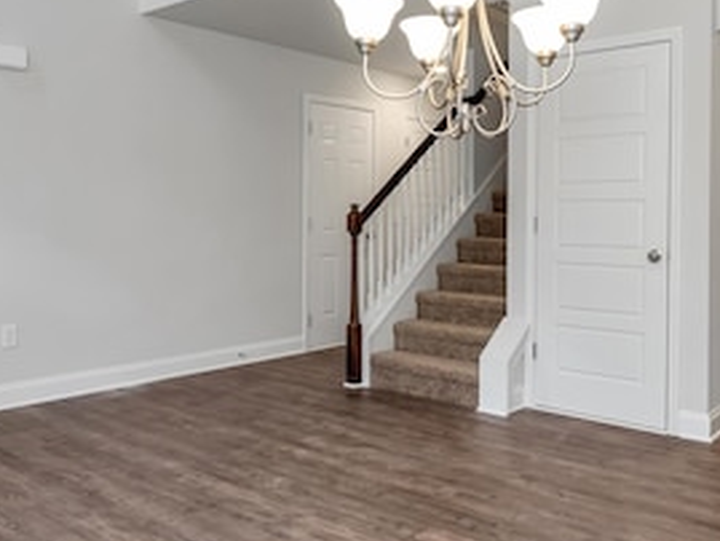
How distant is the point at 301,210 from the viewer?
605 cm

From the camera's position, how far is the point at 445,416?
4.29 m

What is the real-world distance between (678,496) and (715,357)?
104cm

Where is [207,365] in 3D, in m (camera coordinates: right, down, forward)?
(-1.08, 0.65, 5.45)

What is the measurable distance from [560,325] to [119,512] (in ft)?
8.25

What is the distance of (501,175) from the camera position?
621 cm

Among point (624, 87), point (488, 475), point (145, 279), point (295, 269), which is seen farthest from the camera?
point (295, 269)

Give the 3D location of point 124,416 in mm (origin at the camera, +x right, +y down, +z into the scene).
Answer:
(-1300, 791, 4285)

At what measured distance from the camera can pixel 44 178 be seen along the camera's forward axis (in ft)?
14.9

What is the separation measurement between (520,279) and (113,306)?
2579 mm

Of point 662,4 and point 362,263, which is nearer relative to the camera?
point 662,4

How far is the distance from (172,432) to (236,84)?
2680mm

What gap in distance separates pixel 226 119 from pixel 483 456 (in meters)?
3.12

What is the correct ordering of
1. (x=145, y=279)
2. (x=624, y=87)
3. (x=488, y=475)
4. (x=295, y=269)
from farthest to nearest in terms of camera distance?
(x=295, y=269), (x=145, y=279), (x=624, y=87), (x=488, y=475)

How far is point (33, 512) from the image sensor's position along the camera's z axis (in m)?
2.96

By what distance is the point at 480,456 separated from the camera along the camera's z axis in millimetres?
3600

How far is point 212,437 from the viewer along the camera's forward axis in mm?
3898

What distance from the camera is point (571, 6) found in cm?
195

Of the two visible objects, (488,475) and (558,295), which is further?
(558,295)

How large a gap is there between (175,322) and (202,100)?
1567 mm

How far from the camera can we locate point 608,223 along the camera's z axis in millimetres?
4058

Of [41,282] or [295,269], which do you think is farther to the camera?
[295,269]

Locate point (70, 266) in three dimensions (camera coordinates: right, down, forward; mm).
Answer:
(-1780, -39, 4708)
